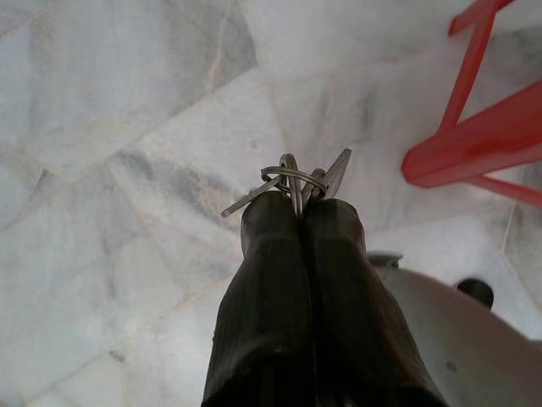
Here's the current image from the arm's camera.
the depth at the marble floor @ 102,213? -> 0.693 m
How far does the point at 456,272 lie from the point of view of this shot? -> 0.646 m
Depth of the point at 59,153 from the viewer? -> 0.703 m
